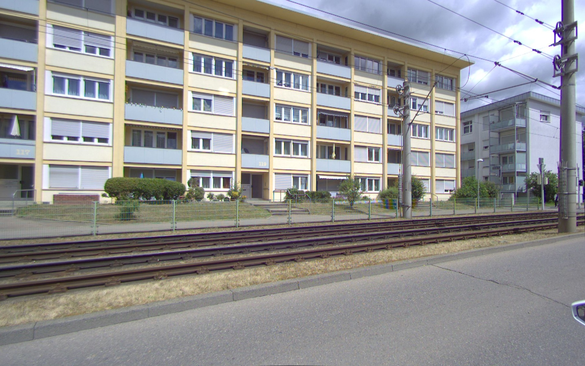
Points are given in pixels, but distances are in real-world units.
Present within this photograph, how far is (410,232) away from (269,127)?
570 inches

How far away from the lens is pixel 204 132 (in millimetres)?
21227

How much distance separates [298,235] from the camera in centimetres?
1049

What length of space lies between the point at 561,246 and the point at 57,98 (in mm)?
23958

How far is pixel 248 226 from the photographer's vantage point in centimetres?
1237

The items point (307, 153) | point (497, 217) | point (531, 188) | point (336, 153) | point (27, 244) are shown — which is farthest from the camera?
point (531, 188)

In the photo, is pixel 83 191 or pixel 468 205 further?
pixel 468 205

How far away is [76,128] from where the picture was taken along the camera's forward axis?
18.1 meters

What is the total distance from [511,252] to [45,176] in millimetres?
22116

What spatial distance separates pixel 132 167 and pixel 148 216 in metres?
7.92

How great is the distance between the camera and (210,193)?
20120 mm

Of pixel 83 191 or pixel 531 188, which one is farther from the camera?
pixel 531 188

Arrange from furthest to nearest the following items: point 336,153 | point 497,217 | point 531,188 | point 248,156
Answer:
point 531,188
point 336,153
point 248,156
point 497,217

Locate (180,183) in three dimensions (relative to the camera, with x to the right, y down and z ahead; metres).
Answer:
(-7.06, -0.10, 18.57)

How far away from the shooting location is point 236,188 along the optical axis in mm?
20474

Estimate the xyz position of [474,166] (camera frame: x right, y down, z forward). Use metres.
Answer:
(28.09, -2.88, 46.77)

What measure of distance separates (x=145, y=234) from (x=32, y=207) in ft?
28.4

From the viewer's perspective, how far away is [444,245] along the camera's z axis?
7939 millimetres

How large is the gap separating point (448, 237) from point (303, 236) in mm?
4877

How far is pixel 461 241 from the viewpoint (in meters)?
8.79

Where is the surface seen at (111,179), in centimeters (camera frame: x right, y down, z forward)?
(-1020, -32, 1666)

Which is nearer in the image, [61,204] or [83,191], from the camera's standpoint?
[61,204]

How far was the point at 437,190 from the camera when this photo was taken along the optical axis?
1218 inches
